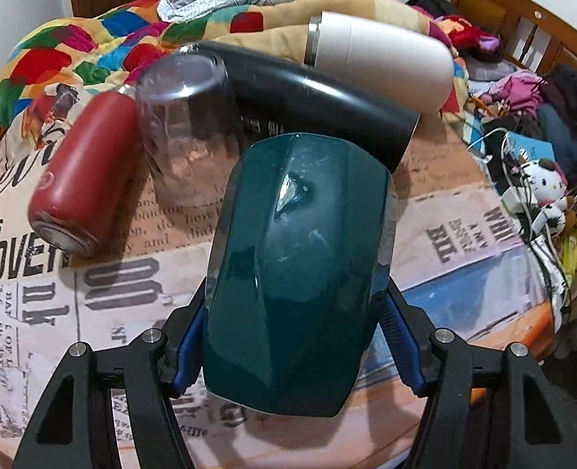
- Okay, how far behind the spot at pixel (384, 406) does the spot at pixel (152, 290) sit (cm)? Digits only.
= 2.4
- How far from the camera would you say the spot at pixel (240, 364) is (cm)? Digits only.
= 7.6
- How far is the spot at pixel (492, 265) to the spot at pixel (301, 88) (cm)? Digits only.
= 19.4
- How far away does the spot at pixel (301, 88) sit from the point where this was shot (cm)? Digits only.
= 15.9
